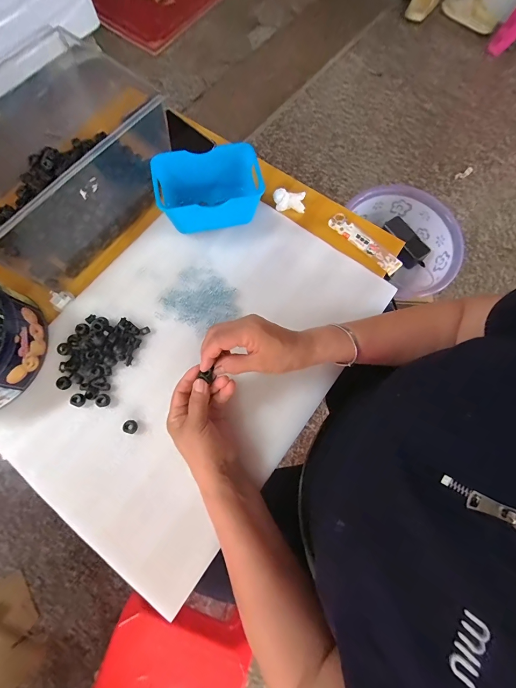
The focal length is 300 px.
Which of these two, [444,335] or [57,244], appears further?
[57,244]

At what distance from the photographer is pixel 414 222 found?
80.9 centimetres

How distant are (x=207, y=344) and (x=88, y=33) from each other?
1.66 meters

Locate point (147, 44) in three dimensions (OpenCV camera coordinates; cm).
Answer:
(-45.5, -123.2, 124.0)

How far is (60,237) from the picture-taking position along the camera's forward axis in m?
0.46

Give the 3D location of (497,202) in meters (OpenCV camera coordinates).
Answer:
(0.882, -0.522, 1.109)

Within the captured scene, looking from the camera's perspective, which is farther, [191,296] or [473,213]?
[473,213]

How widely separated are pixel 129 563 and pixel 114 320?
0.998 feet

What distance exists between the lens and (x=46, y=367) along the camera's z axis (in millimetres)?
414

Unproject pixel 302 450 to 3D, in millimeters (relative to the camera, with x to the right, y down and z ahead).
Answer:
(131, 311, 879)

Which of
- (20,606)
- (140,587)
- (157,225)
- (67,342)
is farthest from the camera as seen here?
(20,606)

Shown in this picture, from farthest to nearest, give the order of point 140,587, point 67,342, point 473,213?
point 473,213 → point 67,342 → point 140,587

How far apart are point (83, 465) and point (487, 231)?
138.7cm

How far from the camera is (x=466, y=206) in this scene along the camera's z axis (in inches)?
43.97

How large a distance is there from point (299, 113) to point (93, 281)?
116.0cm

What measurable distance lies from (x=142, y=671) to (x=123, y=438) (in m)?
0.47

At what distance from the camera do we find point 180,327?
0.43 metres

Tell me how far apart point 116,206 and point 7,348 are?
254 millimetres

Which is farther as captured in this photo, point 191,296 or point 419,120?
point 419,120

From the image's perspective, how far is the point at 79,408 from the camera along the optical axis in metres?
0.40

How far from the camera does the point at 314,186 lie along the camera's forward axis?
113.5 cm

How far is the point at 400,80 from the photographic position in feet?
4.00

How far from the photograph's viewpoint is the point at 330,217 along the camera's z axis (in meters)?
0.51
